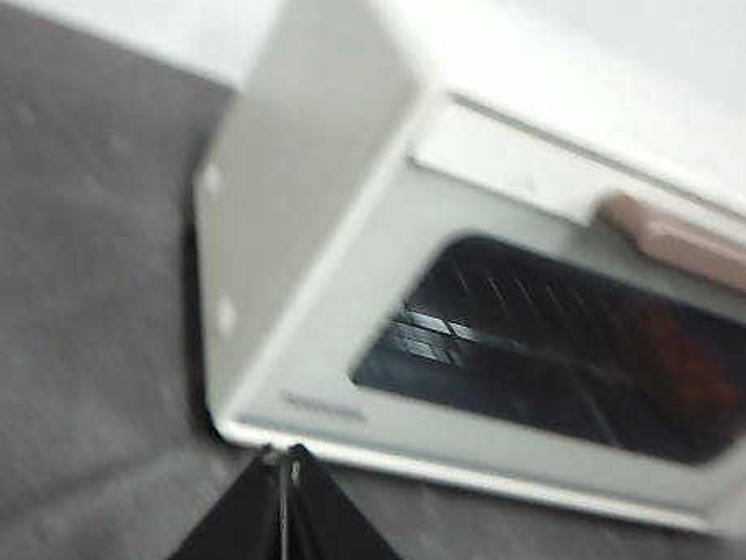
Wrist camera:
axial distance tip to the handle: 125 mm
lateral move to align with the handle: right: 124 mm
